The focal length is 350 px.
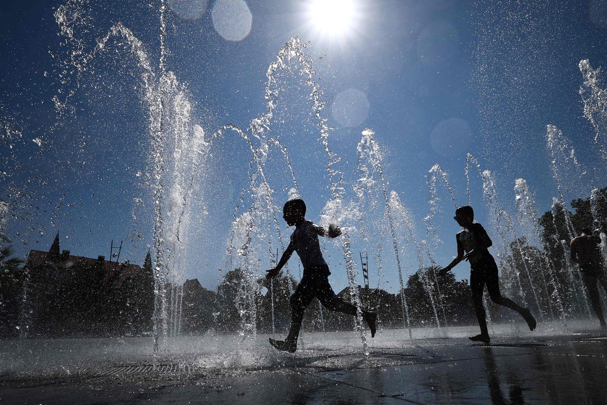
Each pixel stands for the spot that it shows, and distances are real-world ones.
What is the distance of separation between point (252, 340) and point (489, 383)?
10.1m

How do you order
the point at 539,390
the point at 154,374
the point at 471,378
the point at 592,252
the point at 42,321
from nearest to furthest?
the point at 539,390 < the point at 471,378 < the point at 154,374 < the point at 592,252 < the point at 42,321

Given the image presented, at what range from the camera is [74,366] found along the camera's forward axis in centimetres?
328

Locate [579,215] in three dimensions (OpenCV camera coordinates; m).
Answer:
(23.46, 1.22, 29.92)

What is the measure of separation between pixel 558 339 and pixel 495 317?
3233cm

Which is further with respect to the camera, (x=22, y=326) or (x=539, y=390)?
(x=22, y=326)

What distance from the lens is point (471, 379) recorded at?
1847 mm

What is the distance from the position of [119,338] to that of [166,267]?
1261 cm

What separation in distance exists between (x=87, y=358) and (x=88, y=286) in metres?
29.9

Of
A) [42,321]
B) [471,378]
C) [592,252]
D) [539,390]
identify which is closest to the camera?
[539,390]

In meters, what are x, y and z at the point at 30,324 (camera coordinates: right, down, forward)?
(-21.73, 9.73, 27.44)

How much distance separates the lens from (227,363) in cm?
323

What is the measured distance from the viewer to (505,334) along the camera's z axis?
24.0ft

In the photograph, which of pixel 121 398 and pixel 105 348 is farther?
pixel 105 348

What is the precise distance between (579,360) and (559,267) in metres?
32.9

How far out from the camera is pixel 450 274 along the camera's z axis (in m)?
45.5

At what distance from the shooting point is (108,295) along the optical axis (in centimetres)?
2899

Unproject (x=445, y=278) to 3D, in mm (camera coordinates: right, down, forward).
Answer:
(18130, 9806, 44579)

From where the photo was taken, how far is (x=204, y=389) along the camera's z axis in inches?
74.5

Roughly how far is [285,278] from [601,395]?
32376 millimetres

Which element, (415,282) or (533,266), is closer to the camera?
(533,266)

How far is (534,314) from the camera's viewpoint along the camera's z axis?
23681 millimetres

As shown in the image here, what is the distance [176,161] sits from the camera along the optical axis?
33.6 feet
